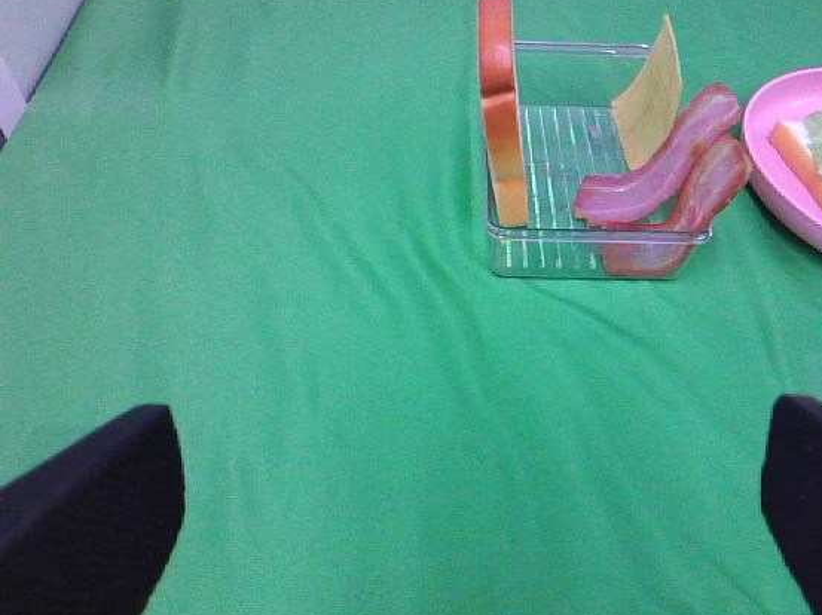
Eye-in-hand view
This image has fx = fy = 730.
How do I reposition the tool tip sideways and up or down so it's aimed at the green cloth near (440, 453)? Needs 14 mm to the left and 159 mm down to point at the green cloth near (440, 453).
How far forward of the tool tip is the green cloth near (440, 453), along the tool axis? Around 221 mm to go.
